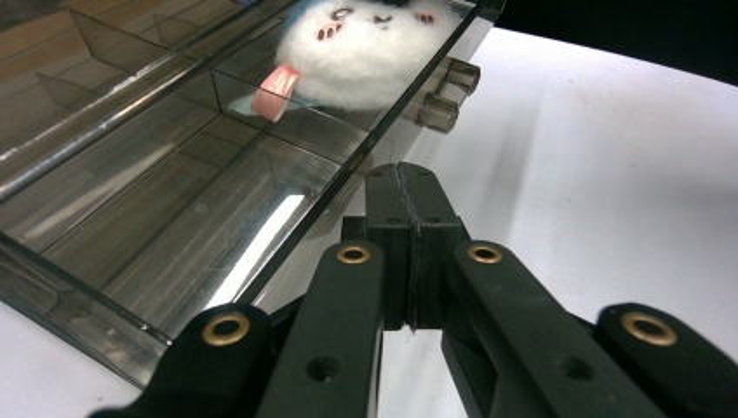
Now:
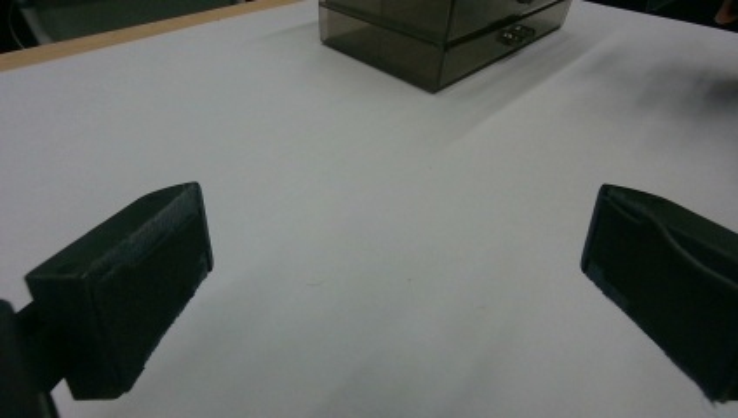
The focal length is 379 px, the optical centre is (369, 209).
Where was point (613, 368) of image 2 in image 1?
out of view
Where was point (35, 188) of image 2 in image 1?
out of view
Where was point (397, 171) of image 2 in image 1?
out of view
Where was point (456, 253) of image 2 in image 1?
out of view
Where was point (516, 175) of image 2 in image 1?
out of view
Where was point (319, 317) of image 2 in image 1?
out of view
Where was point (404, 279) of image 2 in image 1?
out of view
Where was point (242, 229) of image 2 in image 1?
out of view
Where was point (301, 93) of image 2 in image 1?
out of view
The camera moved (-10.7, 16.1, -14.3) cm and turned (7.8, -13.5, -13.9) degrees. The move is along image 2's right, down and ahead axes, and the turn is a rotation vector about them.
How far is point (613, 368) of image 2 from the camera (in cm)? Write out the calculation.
In image 1: out of view, so can't triangulate
Depth by eye ≈ 13.8 cm
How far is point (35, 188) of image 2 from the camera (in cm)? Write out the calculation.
In image 1: out of view, so can't triangulate
Depth by eye ≈ 19.8 cm
